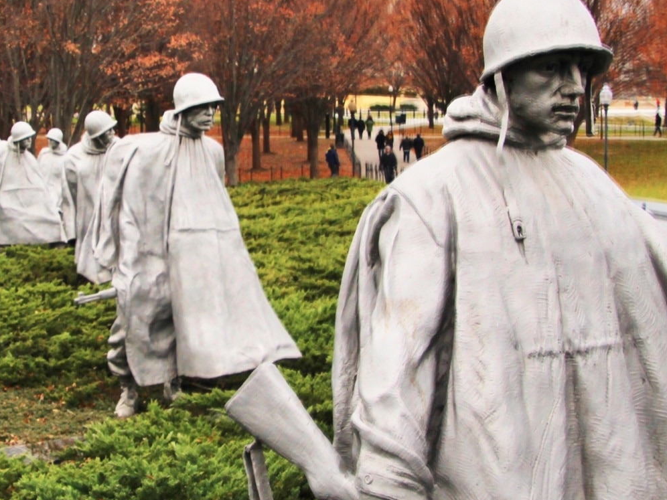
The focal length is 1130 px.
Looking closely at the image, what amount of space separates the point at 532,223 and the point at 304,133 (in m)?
50.4

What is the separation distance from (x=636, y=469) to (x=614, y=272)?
0.50 metres

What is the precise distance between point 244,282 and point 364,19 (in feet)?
101

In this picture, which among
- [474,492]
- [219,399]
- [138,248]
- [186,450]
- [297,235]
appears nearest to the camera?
[474,492]

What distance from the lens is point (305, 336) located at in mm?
8456

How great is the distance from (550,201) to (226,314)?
198 inches

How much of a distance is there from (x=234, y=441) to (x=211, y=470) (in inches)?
23.8

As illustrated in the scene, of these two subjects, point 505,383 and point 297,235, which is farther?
point 297,235

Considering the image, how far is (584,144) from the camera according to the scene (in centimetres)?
4803

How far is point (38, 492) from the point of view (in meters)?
4.73

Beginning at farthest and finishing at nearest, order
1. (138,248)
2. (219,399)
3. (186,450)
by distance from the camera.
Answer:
1. (138,248)
2. (219,399)
3. (186,450)

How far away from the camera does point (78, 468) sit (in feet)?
16.4

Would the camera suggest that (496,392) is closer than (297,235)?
Yes

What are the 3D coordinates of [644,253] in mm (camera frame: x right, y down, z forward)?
(802, 4, 3086)

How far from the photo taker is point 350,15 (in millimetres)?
36272

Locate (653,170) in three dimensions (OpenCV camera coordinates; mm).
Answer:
(10222, -2623, 37986)

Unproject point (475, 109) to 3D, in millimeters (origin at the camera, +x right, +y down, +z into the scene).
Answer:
(374, -377, 3069)

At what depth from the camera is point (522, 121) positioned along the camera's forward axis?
120 inches

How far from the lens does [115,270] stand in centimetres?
840

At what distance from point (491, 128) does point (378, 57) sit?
121ft

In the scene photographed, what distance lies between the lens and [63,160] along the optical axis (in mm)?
16610

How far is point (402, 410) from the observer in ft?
8.87

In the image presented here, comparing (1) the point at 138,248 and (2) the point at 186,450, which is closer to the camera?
(2) the point at 186,450
